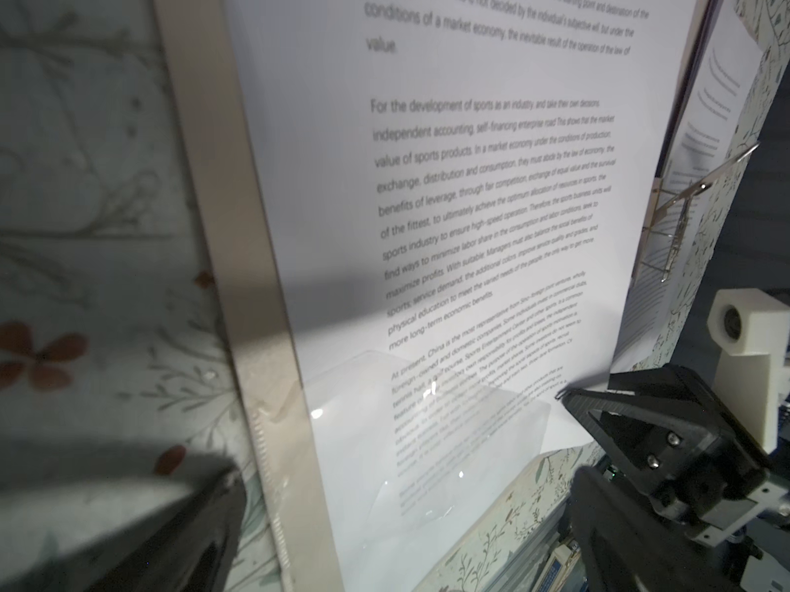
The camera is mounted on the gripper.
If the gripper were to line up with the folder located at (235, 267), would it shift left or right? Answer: That's left.
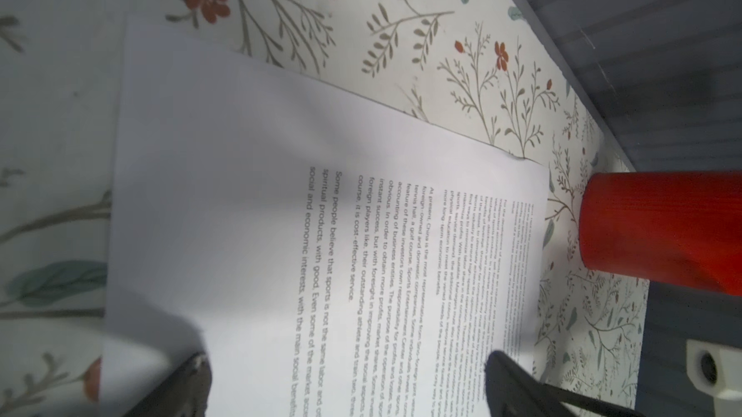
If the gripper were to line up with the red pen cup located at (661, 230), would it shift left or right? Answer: That's right.
